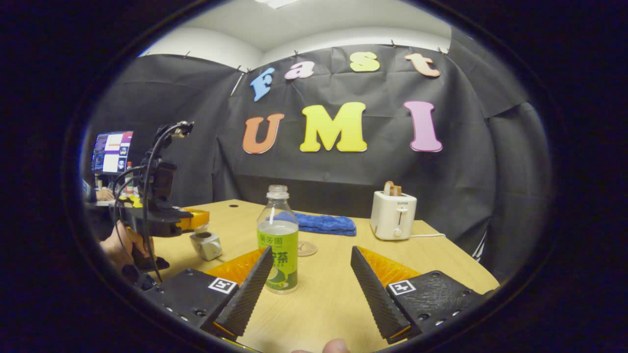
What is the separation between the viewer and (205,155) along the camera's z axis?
100.9 centimetres

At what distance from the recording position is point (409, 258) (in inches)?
12.63

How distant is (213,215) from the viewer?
2.021 feet

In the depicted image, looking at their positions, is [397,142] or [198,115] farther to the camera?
[198,115]

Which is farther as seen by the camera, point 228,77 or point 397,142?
point 228,77

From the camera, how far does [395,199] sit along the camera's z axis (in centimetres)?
45.2

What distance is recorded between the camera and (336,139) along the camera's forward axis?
785mm

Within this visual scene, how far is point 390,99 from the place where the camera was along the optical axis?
2.240 ft

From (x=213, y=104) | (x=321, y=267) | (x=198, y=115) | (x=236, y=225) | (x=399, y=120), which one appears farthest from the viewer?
(x=213, y=104)

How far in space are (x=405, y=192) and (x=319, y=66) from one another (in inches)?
44.94

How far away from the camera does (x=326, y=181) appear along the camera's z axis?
0.786 meters

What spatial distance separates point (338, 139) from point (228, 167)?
81.2 centimetres

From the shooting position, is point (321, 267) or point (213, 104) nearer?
point (321, 267)

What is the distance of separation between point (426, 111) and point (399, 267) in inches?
33.84

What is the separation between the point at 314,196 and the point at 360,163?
30.5 centimetres

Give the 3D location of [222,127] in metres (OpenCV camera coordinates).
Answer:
(-0.811, -0.525, 1.135)

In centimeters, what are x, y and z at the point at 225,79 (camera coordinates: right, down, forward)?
(-92.4, -118.1, 108.3)

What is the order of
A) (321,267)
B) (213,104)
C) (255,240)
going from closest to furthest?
(321,267) → (255,240) → (213,104)

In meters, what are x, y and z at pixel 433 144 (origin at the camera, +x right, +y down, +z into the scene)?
(0.562, -0.194, 0.574)

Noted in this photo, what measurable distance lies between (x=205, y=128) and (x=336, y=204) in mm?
1195

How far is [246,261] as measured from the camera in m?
0.104

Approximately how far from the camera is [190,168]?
2.836 feet

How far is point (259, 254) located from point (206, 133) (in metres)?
1.312
